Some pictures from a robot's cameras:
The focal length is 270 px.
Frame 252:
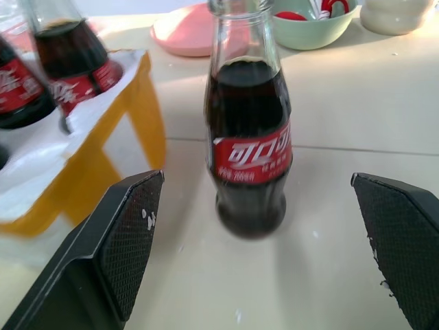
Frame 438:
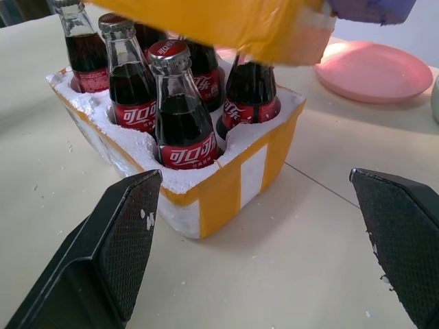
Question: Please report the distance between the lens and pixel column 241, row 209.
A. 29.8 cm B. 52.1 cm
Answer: A

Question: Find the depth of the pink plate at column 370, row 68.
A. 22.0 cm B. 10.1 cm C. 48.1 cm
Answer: C

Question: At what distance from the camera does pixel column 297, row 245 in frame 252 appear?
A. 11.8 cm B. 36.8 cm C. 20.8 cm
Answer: C

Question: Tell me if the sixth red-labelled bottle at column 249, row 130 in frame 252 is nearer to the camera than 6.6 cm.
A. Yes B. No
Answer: B

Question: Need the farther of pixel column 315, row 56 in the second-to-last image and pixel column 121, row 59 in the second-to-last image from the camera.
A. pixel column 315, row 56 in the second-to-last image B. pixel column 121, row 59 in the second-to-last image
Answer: A

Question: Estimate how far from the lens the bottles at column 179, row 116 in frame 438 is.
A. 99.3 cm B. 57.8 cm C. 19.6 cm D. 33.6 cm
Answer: C

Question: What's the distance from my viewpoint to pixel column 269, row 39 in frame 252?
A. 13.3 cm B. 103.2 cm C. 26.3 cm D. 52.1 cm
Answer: A

